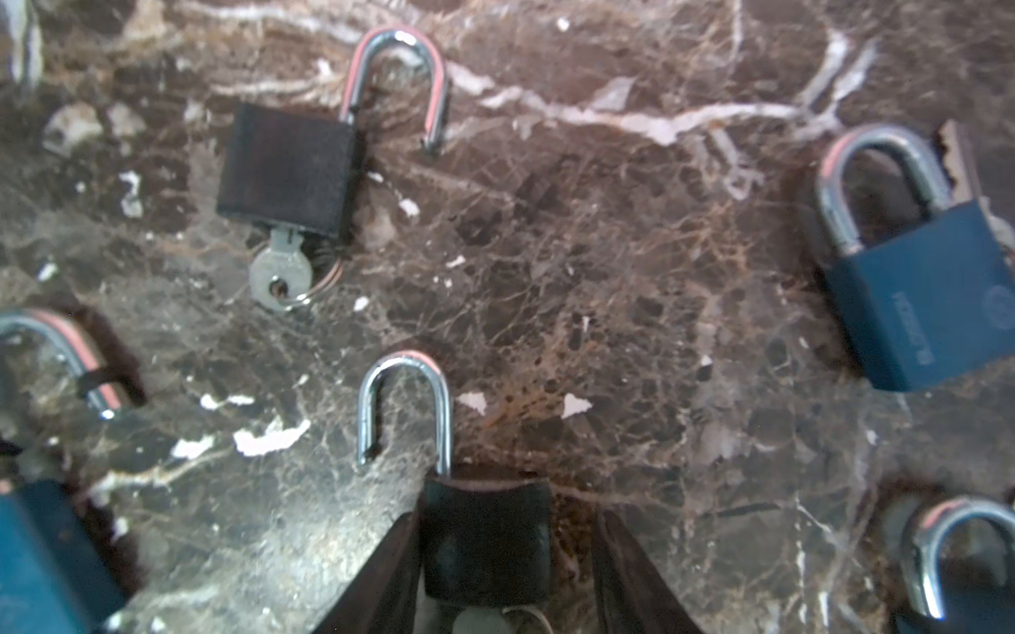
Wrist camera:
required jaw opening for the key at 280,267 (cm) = 1.6
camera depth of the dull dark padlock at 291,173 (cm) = 9.0
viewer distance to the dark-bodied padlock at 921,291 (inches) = 3.4
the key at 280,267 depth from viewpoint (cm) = 9.4
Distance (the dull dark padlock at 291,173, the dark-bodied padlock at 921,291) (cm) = 15.8
